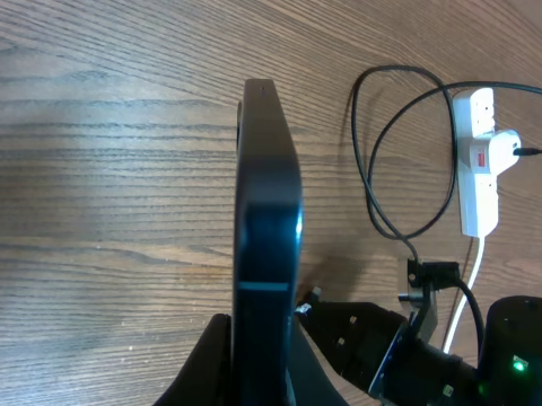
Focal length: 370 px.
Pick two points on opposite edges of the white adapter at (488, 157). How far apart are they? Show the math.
True size ≈ 20.0 cm
Opposite edges: (484, 88), (493, 229)
Size in pixels = √((493 - 484)² + (229 - 88)²) = 141 px
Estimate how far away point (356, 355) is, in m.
0.30
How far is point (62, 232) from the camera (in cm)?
25.4
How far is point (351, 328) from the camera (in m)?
0.31
